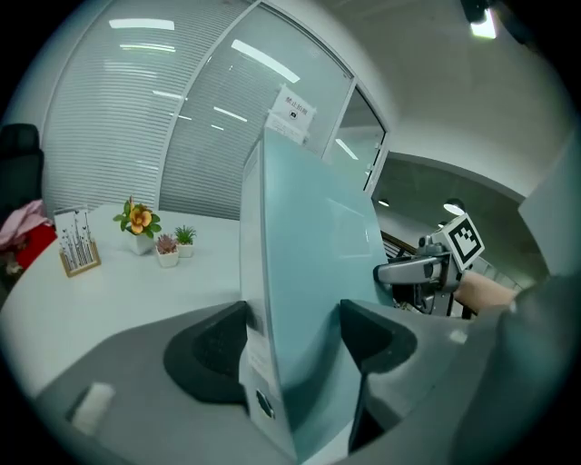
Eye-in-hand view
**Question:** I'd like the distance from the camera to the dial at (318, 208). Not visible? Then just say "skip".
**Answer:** skip

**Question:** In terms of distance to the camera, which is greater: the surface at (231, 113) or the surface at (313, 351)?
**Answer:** The surface at (231, 113).

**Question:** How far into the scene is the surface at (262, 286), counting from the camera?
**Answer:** 68 millimeters.

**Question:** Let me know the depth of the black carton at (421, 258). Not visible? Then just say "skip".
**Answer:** skip

